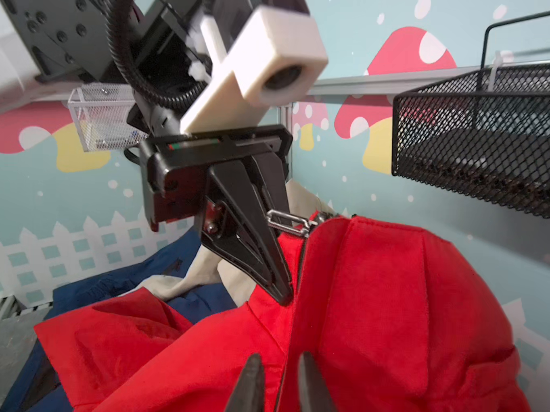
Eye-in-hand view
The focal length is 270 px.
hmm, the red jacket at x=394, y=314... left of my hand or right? right
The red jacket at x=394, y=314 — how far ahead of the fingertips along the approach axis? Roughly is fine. 2 cm
